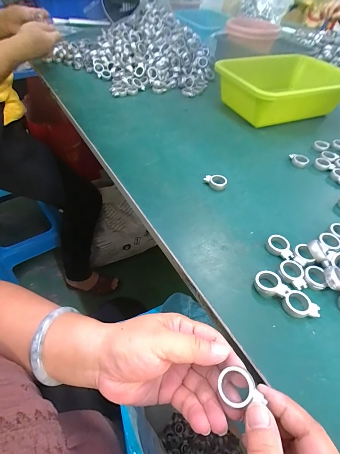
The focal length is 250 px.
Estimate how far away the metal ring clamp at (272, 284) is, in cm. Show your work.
Edge pixels: (255, 288), (290, 289)
Real size ≈ 3.7 cm
Apparent size = √((290 - 255)² + (289 - 288)²) = 35 px
Distance from the camera = focal length × real size / apparent size = 250 × 3.7 / 35 = 26.4 cm
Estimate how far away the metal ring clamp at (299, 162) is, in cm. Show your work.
Edge pixels: (288, 157), (309, 161)
Real size ≈ 3.7 cm
Apparent size = √((309 - 288)² + (161 - 157)²) = 21 px
Distance from the camera = focal length × real size / apparent size = 250 × 3.7 / 21 = 44.0 cm
